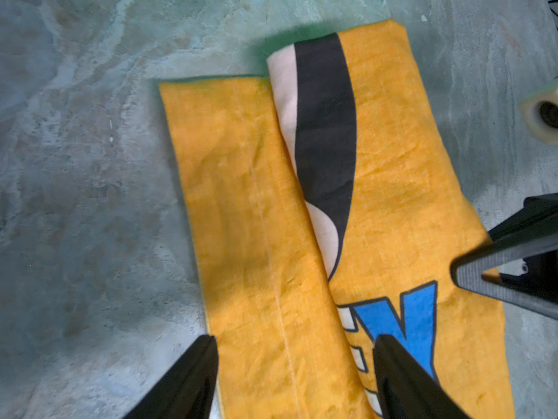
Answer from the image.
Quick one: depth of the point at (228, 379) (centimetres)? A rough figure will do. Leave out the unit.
14

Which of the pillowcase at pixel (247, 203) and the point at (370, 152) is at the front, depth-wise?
point at (370, 152)

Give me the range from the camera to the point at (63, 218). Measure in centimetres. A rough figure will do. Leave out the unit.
14

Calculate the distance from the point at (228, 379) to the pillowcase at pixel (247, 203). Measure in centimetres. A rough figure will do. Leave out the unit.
10

